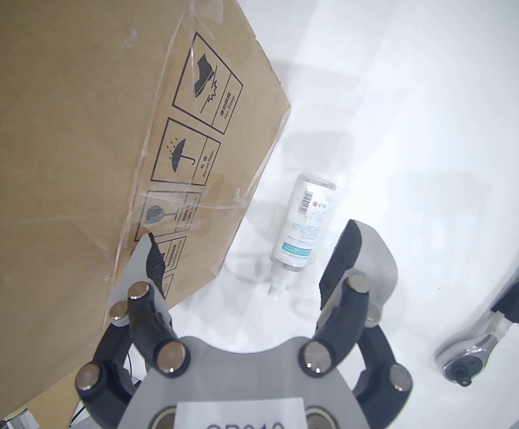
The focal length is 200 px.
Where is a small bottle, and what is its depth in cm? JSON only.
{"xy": [312, 196], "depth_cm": 18.5}
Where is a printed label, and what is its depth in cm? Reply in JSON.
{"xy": [186, 155], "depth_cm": 11.8}
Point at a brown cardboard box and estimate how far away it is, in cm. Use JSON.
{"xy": [155, 107], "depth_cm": 8.6}
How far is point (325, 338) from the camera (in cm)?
6.3
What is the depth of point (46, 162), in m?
0.060
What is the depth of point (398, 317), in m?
0.201
